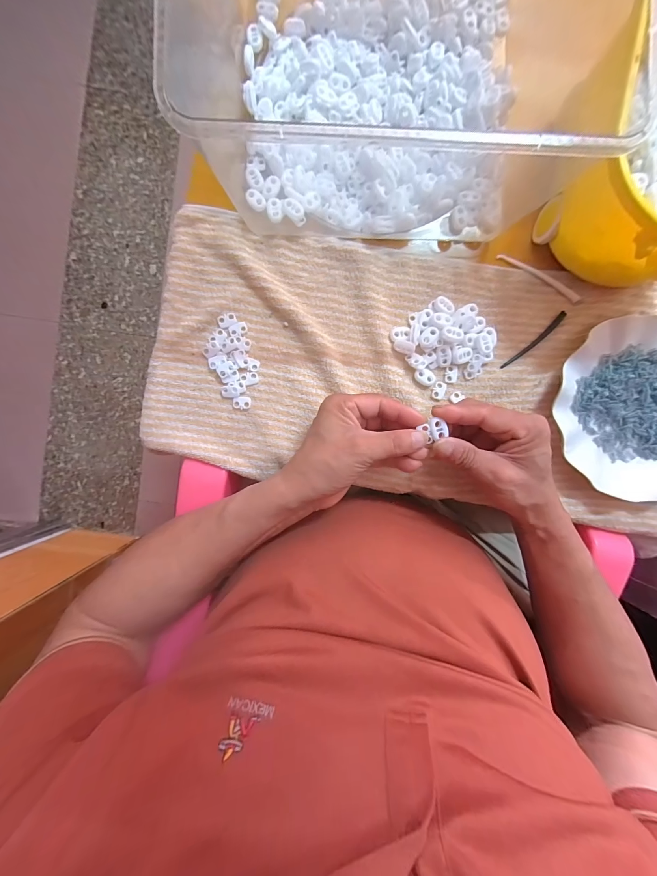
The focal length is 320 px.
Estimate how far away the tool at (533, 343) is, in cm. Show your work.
Opposite edges: (501, 369), (566, 312)
Real size across the line of sight ≈ 9.1 cm
Apparent size = √((566 - 501)² + (369 - 312)²) = 86 px
Distance from the camera = focal length × real size / apparent size = 320 × 9.1 / 86 = 33.9 cm
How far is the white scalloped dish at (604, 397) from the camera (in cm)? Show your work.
Opposite edges: (629, 315), (628, 501)
Real size across the line of sight ≈ 19.1 cm
Apparent size = √((629 - 628)² + (501 - 315)²) = 186 px
Distance from the camera = focal length × real size / apparent size = 320 × 19.1 / 186 = 32.9 cm
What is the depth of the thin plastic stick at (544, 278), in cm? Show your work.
Opposite edges: (500, 254), (580, 301)
Real size across the line of sight ≈ 9.7 cm
Apparent size = √((580 - 500)² + (301 - 254)²) = 93 px
Distance from the camera = focal length × real size / apparent size = 320 × 9.7 / 93 = 33.4 cm
